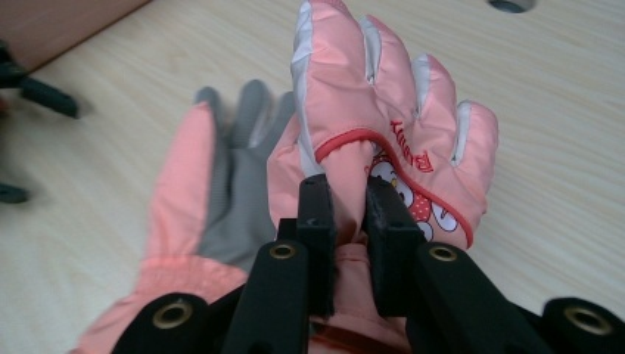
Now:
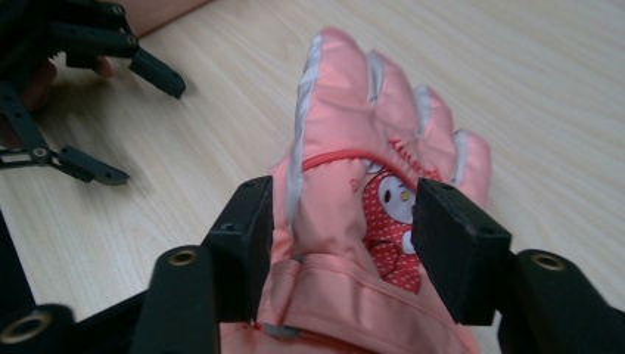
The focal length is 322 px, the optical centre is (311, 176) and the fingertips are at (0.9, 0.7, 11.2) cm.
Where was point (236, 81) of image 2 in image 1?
[130, 97]
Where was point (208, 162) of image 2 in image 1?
[108, 170]
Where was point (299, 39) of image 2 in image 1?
[187, 53]
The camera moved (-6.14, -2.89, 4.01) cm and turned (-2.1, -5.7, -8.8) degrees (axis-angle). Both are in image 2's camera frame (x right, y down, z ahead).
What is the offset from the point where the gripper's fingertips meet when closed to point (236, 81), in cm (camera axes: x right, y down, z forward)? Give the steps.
In image 1: (130, 97)
Lens distortion: small
Without the rotation = (130, 97) rotated by (2.1, 5.7, 8.8) degrees = (183, 65)
Shift in x = 183 - 236 = -53 px
Pixels from centre = 183 - 311 = -128 px
Depth = (focal length * move right - pixels from centre * move ahead) / shift = (322 * (-6.14) - (-128) * 4.01) / (-53) = (-1977.08 - (-513.28)) / (-53) = -1463.8 / (-53) = 27.6 cm
Right of the camera = (x - centre x) * depth / focal length = (236 - 311) * 27.6 / 322 = -6.4 cm
Down from the camera = (y - centre y) * depth / focal length = (81 - 176) * 27.6 / 322 = -8.1 cm
Offset = (right, down, depth) - fingertips = (-6.4, -8.1, 27.6) - (0.9, 0.7, 11.2) = (-7.3, -8.8, 16.4) cm
Between the fingers? no
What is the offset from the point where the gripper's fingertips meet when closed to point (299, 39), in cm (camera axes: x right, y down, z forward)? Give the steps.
In image 1: (187, 53)
Lens distortion: small
Without the rotation = (187, 53) rotated by (2.1, 5.7, 8.8) degrees = (241, 28)
Shift in x = 241 - 299 = -58 px
Pixels from centre = 241 - 311 = -70 px
Depth = (focal length * move right - pixels from centre * move ahead) / shift = (322 * (-6.14) - (-70) * 4.01) / (-58) = (-1977.08 - (-280.7)) / (-58) = -1696.38 / (-58) = 29.2 cm
Right of the camera = (x - centre x) * depth / focal length = (299 - 311) * 29.2 / 322 = -1.1 cm
Down from the camera = (y - centre y) * depth / focal length = (39 - 176) * 29.2 / 322 = -12.4 cm
Offset = (right, down, depth) - fingertips = (-1.1, -12.4, 29.2) - (0.9, 0.7, 11.2) = (-2.0, -13.1, 18.0) cm
Between the fingers? no
